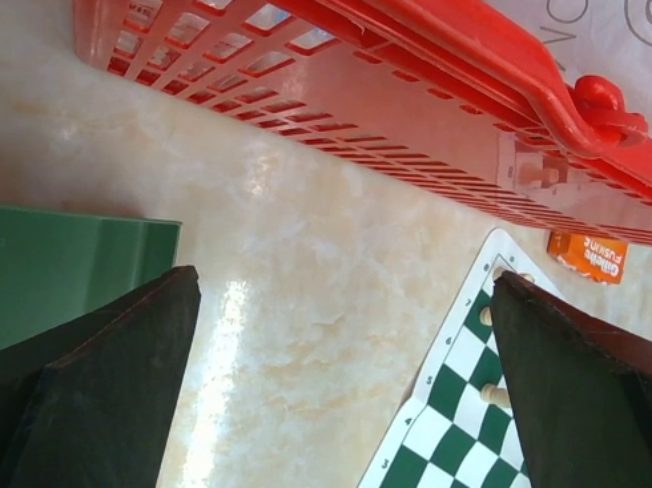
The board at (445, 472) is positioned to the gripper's right.
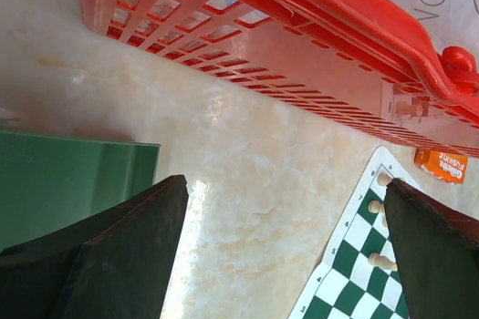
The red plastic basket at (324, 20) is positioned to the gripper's right.
